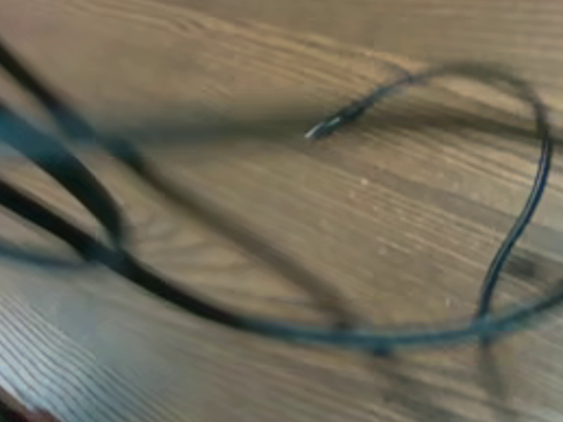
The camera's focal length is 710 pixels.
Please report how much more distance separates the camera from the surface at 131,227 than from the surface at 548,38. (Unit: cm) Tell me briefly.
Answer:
Roughly 17.7 cm.
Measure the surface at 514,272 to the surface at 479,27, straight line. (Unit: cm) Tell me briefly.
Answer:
It's about 15.5 cm.
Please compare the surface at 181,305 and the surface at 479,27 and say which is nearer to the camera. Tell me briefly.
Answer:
The surface at 479,27 is closer to the camera.
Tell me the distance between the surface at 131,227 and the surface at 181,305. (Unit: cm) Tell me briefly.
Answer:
Approximately 8.9 cm.
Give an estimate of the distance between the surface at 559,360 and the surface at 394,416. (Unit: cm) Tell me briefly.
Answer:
Just about 10.4 cm.
